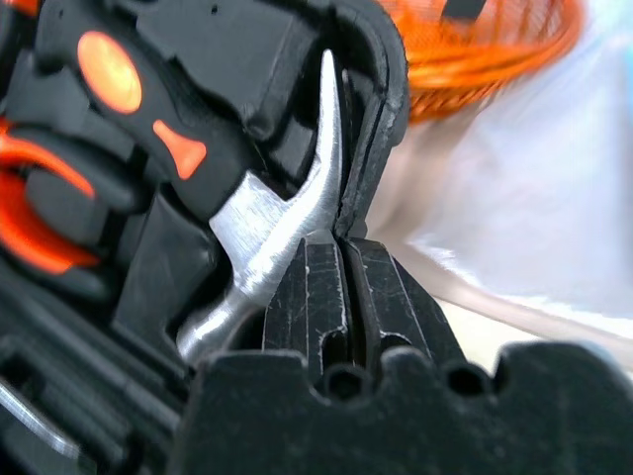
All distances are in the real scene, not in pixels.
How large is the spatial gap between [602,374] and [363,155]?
3.14 inches

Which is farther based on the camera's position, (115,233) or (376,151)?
(115,233)

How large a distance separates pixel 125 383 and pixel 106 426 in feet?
0.05

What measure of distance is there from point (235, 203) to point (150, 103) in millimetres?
47

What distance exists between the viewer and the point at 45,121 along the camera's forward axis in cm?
16.5

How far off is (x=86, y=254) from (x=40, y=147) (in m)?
0.05

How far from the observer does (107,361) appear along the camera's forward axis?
151 millimetres

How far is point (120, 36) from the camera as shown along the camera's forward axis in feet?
0.44

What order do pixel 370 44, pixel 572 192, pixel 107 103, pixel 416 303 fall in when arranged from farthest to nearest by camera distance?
pixel 572 192, pixel 107 103, pixel 370 44, pixel 416 303

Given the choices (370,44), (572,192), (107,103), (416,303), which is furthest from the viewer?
(572,192)

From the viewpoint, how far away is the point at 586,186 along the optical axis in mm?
216

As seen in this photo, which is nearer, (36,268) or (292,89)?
(292,89)

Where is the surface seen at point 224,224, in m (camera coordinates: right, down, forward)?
(-0.030, -0.004, 0.133)

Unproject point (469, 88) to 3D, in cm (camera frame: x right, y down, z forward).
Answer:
(8.6, -8.0, 21.3)

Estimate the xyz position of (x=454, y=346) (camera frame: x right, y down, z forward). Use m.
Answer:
(0.024, 0.019, 0.067)

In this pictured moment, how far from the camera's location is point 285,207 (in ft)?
0.41

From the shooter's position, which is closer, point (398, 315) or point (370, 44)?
point (398, 315)

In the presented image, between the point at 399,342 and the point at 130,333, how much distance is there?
0.13 m

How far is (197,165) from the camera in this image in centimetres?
13.5

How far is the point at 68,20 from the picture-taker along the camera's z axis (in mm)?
140

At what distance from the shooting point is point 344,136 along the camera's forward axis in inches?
4.78

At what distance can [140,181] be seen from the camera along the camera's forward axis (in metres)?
0.15

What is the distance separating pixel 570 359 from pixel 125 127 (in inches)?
5.92
